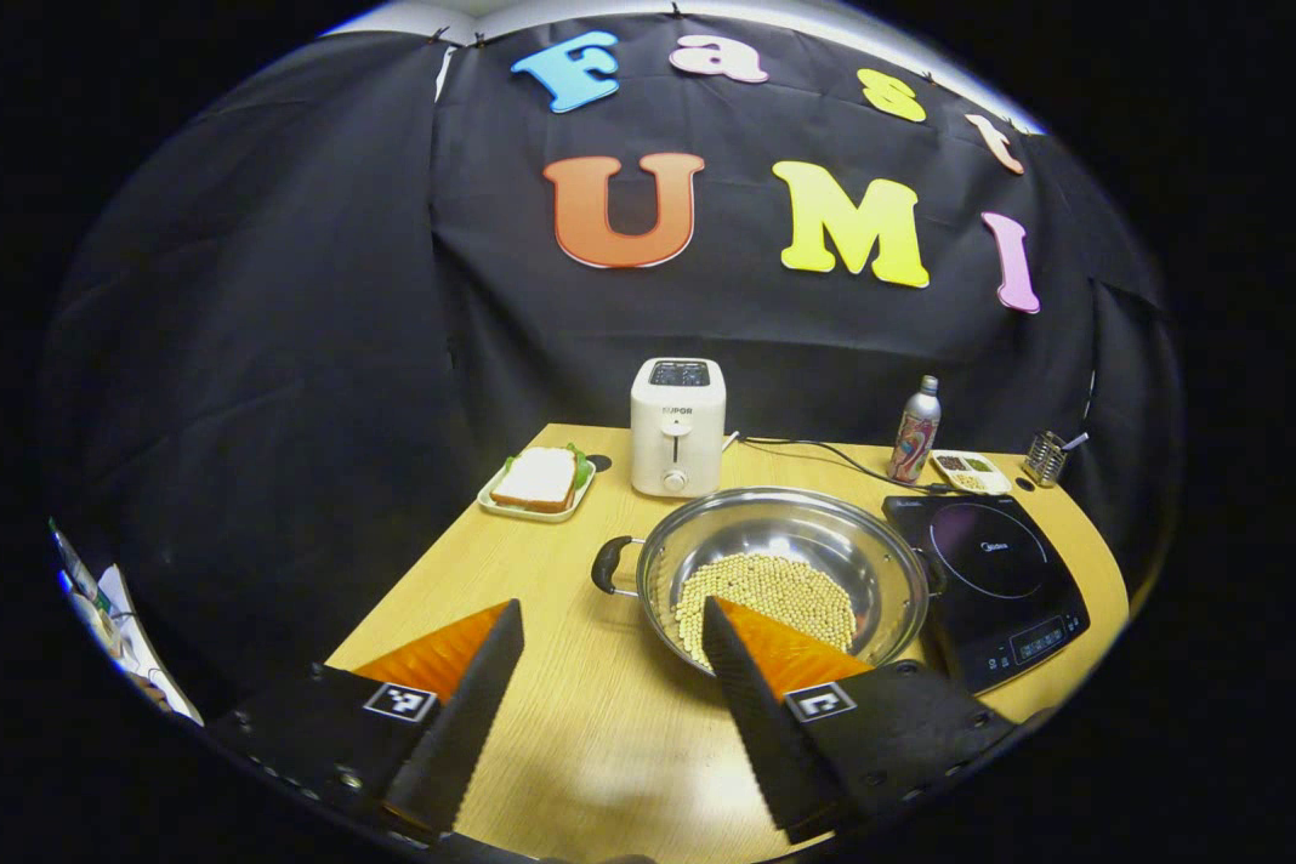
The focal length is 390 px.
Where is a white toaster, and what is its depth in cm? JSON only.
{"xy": [681, 390], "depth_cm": 45.6}
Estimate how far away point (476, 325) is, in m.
0.708
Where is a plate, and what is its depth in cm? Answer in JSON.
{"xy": [504, 511], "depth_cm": 46.1}
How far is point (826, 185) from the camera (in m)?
0.518
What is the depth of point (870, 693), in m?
0.060
